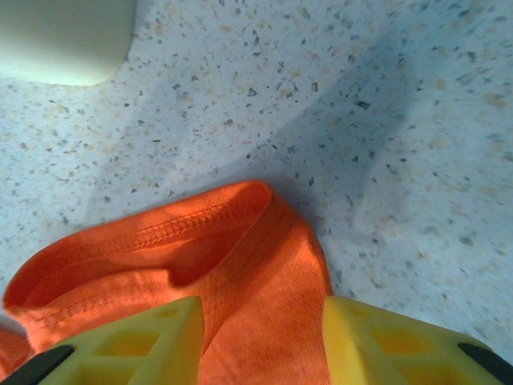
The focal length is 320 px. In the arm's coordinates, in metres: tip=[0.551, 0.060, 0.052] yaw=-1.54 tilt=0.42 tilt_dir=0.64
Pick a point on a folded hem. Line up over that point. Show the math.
Folded hem: pixel (241, 241)
Spot straight below the gripper: (280, 277)
Error right in the image ≈ -0.009 m
Error up in the image ≈ 0.017 m
Image right, in the arm's axes = (cos(yaw), sin(yaw)) = (cos(-1.54), sin(-1.54)) = (0.031, -1.000)
Image up, in the arm's axes = (-sin(yaw), cos(yaw)) = (1.000, 0.031)
Move = error right × image right + error up × image up = -0.009 × (0.031, -1.000) + 0.017 × (1.000, 0.031) = (0.017, 0.010) m
New position = tip + move = (0.551, 0.060) + (0.017, 0.010) = (0.568, 0.070) m
Distance to move = √(0.017² + 0.010²) = 0.01972 m
Already lined up (within 0.02 m)? 0.01972 < 0.02, so yes
